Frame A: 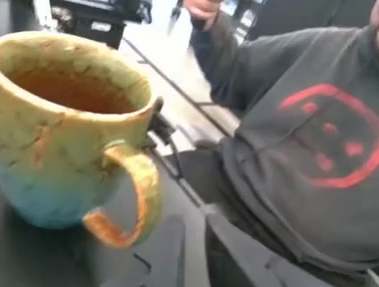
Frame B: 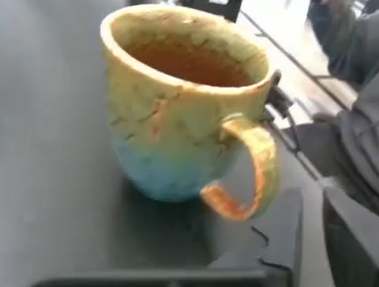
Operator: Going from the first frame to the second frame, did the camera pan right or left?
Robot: left
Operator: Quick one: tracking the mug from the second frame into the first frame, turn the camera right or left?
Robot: left
